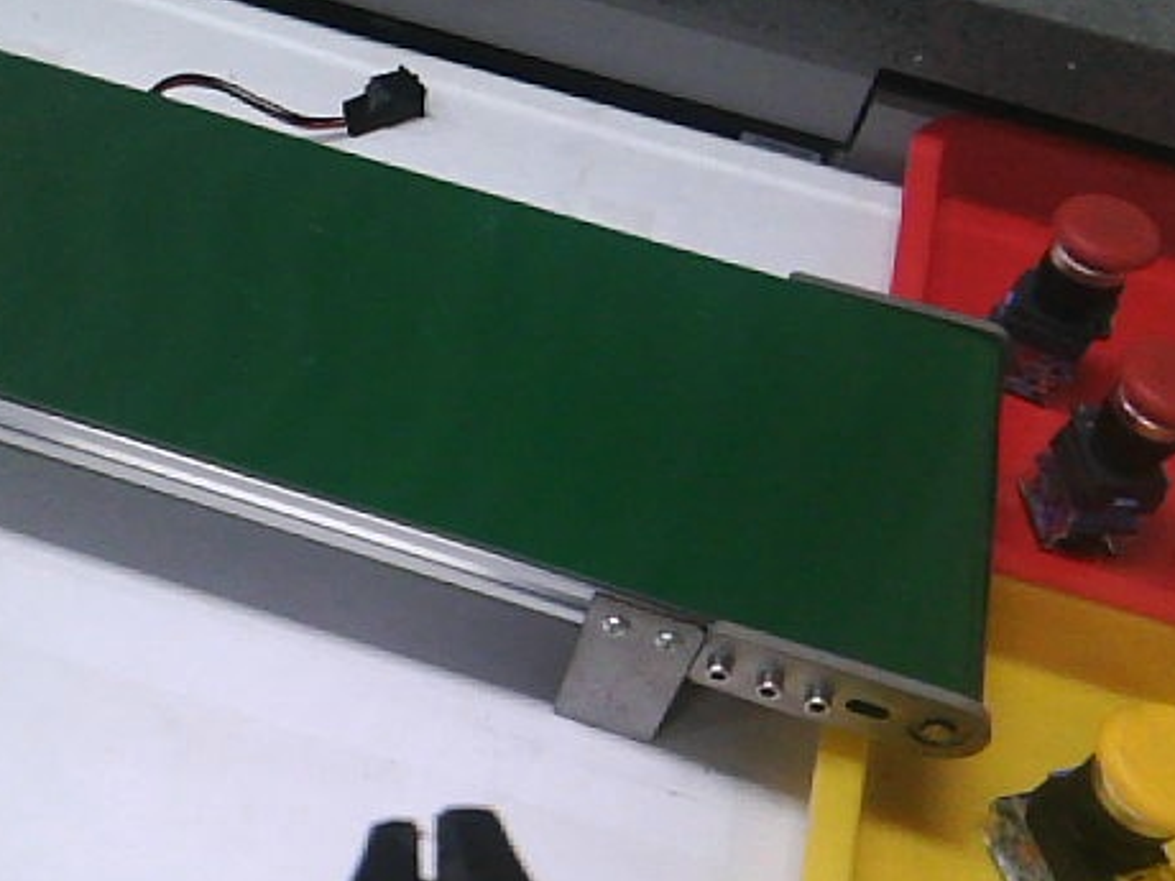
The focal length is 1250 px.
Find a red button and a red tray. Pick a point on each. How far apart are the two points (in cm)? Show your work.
Red button: at (1104, 231), depth ≈ 45.3 cm
Red tray: at (984, 185), depth ≈ 56.8 cm
Difference in the image plane ≈ 5.2 cm
Depth difference = 56.8 − 45.3 = 11.5 cm
Distance = √(difference in the image plane² + depth difference²) = √(5.2² + 11.5²) = 12.6 cm
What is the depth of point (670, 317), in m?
0.418
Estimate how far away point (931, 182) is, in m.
0.536
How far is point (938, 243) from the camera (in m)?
0.561
